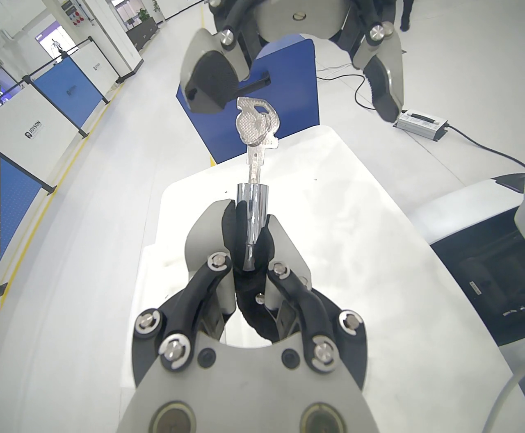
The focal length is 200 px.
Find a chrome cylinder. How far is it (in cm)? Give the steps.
Location: (254, 194)
Edge pixels: (249, 270), (252, 183)
Size in the image = sqrt((252 - 249)^2 + (270 - 183)^2) = 87 px
Actual size ≈ 5.0 cm
Depth = focal length * actual size / size in the image = 200 * 5.0 / 87 = 11.5 cm
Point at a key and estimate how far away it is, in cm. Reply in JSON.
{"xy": [256, 126], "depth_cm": 12.0}
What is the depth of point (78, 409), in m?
0.951
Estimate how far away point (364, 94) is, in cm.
159.3
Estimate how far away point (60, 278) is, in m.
1.570
